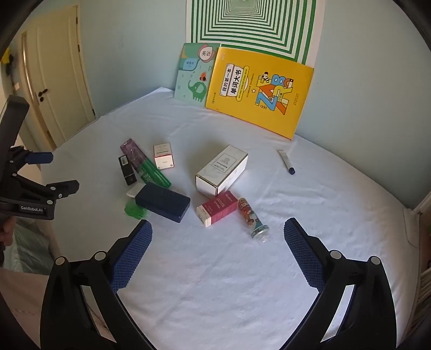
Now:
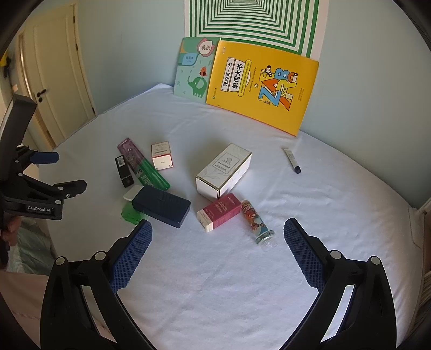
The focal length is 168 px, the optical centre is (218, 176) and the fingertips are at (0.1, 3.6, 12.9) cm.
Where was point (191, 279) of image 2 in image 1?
[190, 270]
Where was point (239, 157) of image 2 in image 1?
[236, 158]
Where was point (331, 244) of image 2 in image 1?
[325, 241]
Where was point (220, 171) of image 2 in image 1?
[219, 170]
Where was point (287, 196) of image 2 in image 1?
[282, 195]
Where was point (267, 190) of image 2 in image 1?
[263, 189]
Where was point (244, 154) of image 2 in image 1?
[241, 155]
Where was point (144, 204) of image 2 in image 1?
[147, 200]
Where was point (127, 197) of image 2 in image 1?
[130, 193]
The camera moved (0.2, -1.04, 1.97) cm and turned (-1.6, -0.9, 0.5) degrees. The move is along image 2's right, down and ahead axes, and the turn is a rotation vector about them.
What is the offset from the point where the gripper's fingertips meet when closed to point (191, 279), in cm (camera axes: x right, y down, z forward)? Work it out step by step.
In image 1: (190, 270)
Lens distortion: too large to triangulate
Estimated depth ~ 19.7 cm
Right of the camera ~ -3.7 cm
Down from the camera ~ 14.2 cm
Offset = (right, down, depth) - fingertips = (-3.7, 14.2, 19.7) - (0.1, 3.6, 12.9) = (-3.8, 10.6, 6.8) cm
Between the fingers? no
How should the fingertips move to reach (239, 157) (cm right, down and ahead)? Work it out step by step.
In image 1: (236, 158)
Lens distortion: small
Corrected for the turn = (236, 158) rotated by (1.6, 0.9, -0.5) degrees = (239, 153)
Disparity in y = 153 - 157 = -4 px, too small to triangulate
Estimated depth ~ 28.9 cm
Right of the camera = (x - centre x) * depth / focal length = (239 - 218) * 28.9 / 168 = 3.6 cm
Down from the camera = (y - centre y) * depth / focal length = (157 - 176) * 28.9 / 168 = -3.3 cm
Offset = (right, down, depth) - fingertips = (3.6, -3.3, 28.9) - (0.1, 3.6, 12.9) = (3.5, -6.9, 16.0) cm
Between the fingers? no
